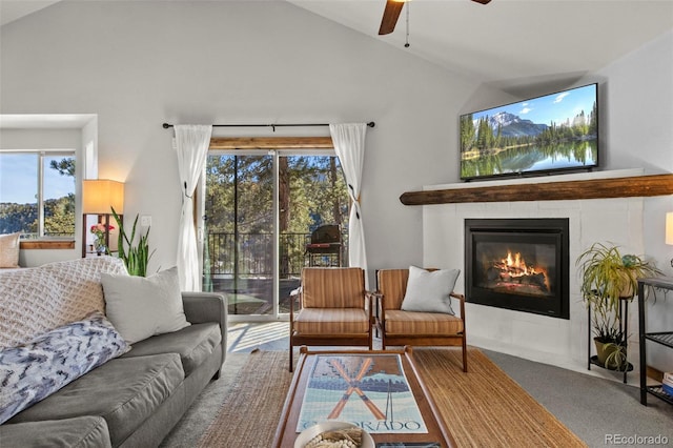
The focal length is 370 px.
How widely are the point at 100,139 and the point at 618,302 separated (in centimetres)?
525

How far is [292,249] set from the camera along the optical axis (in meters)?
4.43

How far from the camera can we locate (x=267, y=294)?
4.44 metres

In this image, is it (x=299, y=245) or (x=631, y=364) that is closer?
(x=631, y=364)

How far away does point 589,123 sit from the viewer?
3199 millimetres

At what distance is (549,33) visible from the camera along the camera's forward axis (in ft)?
10.3

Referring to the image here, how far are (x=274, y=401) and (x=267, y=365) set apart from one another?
0.66 m

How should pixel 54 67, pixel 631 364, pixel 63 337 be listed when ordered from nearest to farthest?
pixel 63 337 → pixel 631 364 → pixel 54 67

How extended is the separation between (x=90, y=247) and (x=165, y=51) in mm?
2387

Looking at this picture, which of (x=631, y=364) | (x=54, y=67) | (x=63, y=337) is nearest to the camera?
(x=63, y=337)

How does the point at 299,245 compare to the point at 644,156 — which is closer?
the point at 644,156

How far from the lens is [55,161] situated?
4777 millimetres

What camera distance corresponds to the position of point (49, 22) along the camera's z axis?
4238 mm

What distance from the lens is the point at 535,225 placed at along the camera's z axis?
3.43m

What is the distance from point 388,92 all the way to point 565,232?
235 cm

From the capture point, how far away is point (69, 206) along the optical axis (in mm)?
4750

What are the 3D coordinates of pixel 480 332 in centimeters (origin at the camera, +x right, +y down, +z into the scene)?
(144, 109, 376)

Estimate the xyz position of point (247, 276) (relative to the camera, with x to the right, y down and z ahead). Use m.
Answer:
(-1.06, 0.62, 4.44)

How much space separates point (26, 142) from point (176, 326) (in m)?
4.02

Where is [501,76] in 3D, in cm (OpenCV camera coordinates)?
(175, -157, 398)

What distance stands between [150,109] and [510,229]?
13.4 ft

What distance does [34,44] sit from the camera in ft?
13.9

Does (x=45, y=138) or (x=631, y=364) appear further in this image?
(x=45, y=138)
